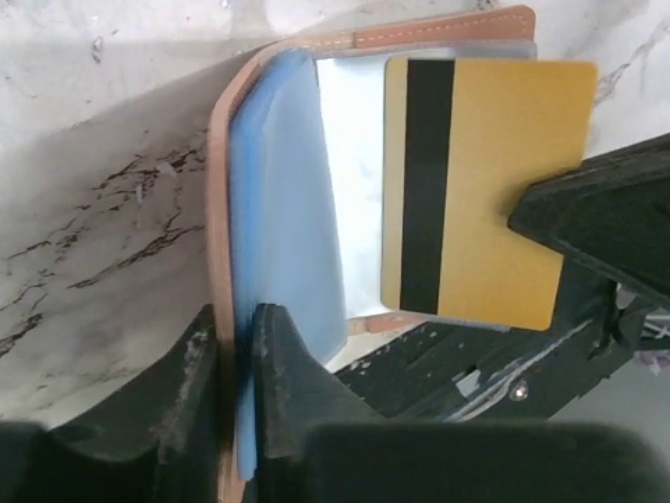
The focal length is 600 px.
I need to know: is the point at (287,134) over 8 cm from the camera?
Yes.
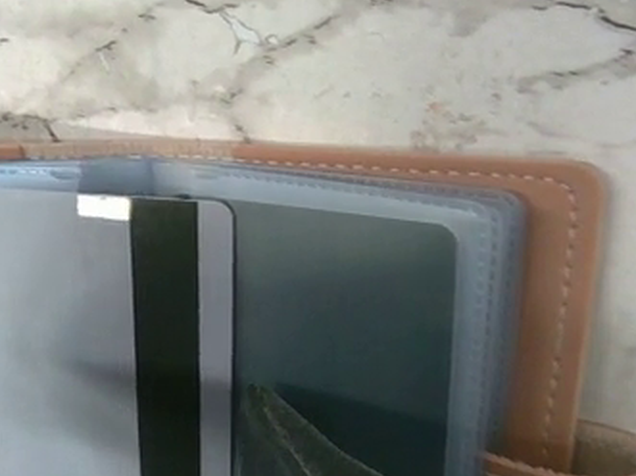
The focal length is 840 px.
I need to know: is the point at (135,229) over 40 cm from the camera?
No.
